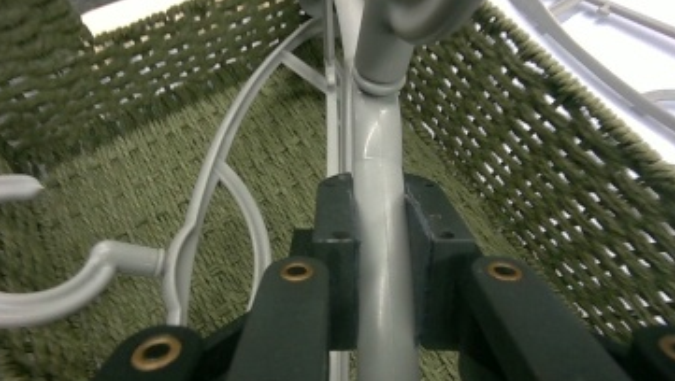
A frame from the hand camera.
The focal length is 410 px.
the curled hook @ x=17, y=310 depth value - 5.4 in
depth at the surface at x=215, y=322 - 9.1 in
the surface at x=195, y=120 vs the surface at x=27, y=43 depth delta - 2.9 in
farther one between the surface at x=64, y=236 and the basket wall @ x=545, y=159 - the surface at x=64, y=236
the surface at x=647, y=230 distance from viewpoint - 6.9 in
depth at the surface at x=584, y=43 - 13.4 in
camera range to the surface at x=305, y=215 - 10.3 in
